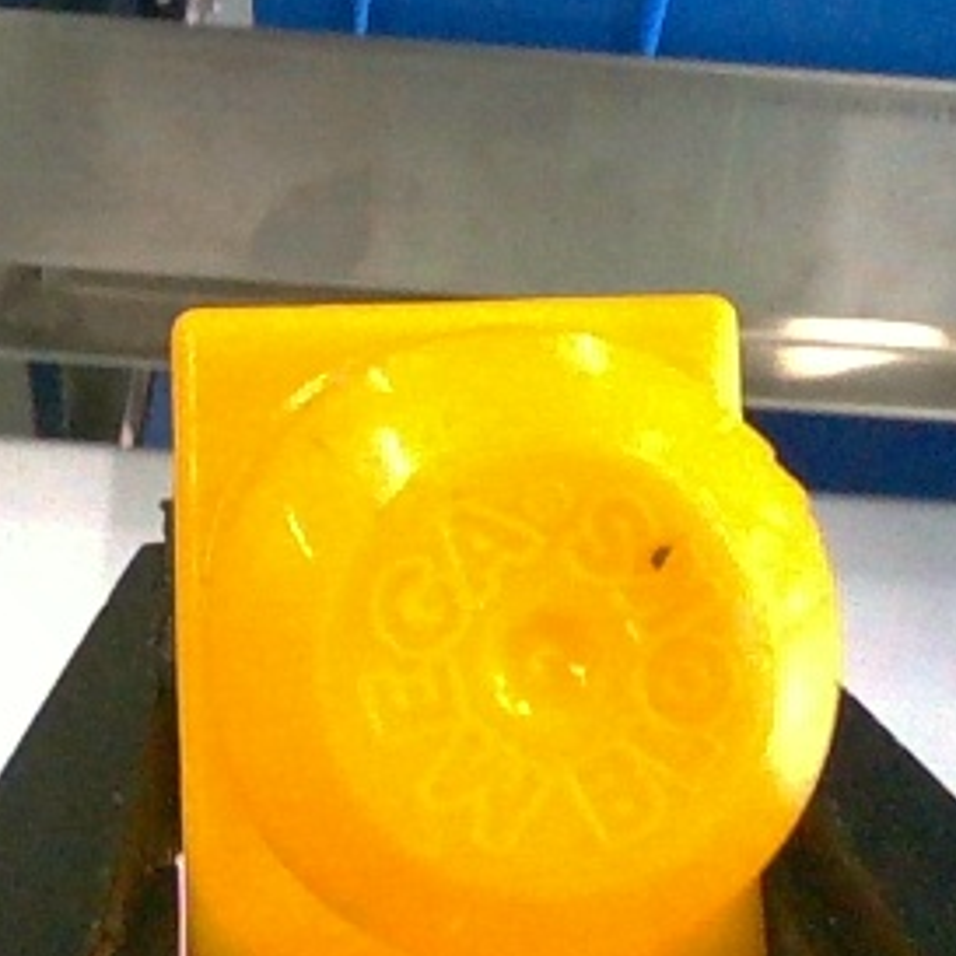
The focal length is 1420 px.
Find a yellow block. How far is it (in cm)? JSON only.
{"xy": [509, 618], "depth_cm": 6.5}
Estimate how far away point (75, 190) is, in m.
0.348
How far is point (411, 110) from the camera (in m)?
0.330
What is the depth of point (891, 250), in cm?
34.8
